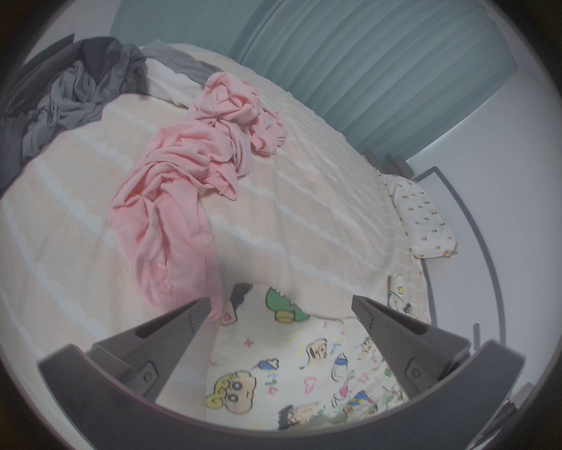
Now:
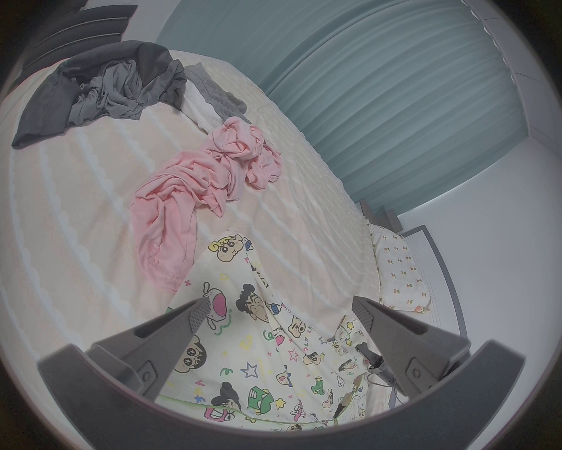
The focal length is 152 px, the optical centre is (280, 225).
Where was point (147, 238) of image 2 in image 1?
[145, 260]
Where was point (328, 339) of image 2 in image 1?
hidden
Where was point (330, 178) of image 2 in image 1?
[332, 134]
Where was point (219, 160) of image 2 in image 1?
[213, 126]
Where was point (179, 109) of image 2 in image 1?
[146, 93]
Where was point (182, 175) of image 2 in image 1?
[169, 157]
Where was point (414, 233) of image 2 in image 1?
[427, 176]
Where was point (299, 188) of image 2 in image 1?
[309, 147]
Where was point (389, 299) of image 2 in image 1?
[418, 248]
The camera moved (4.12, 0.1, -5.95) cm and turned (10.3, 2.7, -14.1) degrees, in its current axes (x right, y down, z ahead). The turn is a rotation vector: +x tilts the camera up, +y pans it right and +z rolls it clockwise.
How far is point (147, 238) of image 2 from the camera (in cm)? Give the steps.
Same point in image 1: (145, 260)
Lens distortion: too large to triangulate
Depth ~ 14.3 cm
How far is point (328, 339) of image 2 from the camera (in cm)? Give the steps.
Same point in image 1: hidden, so can't triangulate
Depth ~ 29.4 cm
